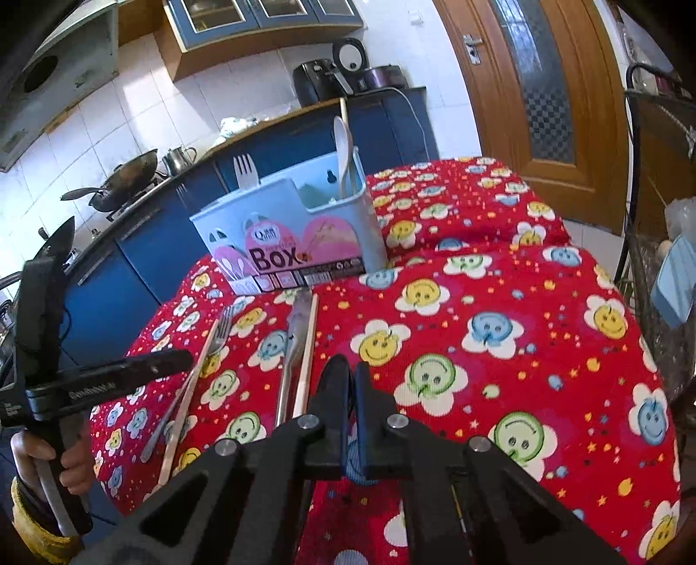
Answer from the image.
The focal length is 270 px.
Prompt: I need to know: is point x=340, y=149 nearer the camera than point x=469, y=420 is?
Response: no

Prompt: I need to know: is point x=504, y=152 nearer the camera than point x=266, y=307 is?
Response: no

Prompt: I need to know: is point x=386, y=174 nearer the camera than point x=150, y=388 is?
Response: no

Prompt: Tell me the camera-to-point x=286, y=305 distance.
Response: about 243 mm

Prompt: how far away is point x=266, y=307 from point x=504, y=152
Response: about 1465 mm

